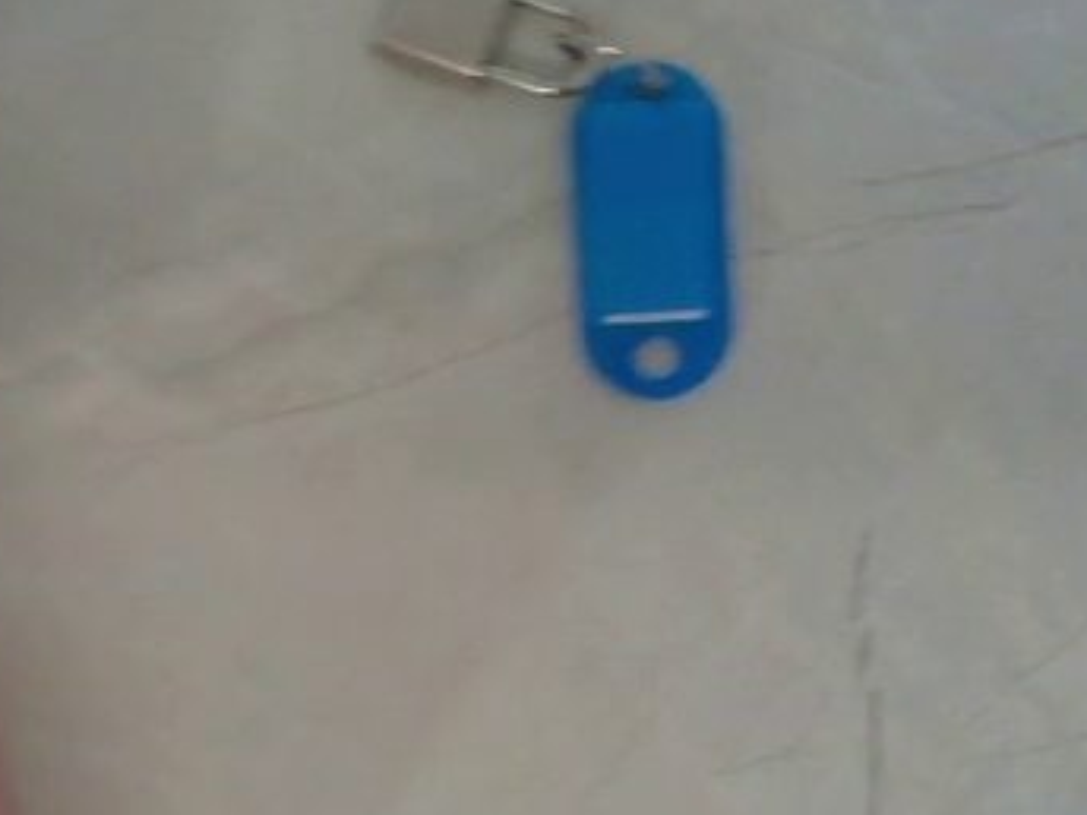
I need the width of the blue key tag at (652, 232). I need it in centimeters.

2.2 cm.

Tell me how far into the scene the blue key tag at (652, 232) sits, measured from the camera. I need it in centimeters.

17.8 cm.

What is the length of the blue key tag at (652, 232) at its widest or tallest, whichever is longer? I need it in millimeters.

48 mm.

